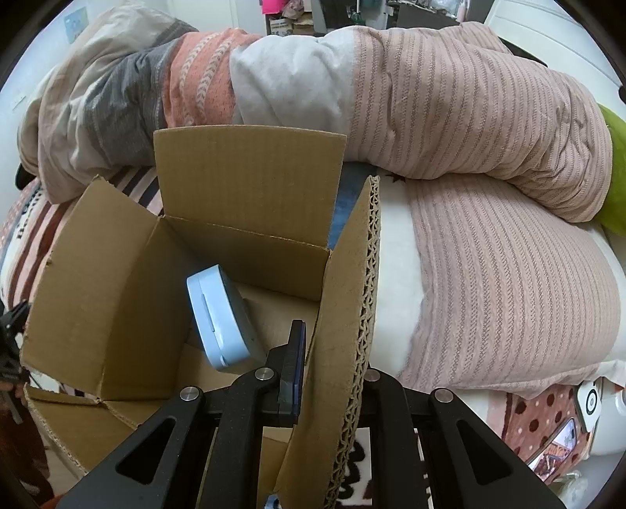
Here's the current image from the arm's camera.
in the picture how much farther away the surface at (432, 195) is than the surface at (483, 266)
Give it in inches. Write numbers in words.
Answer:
three inches
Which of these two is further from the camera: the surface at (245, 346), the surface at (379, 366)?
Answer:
the surface at (379, 366)
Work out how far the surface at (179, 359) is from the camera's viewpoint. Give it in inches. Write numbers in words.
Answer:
eight inches
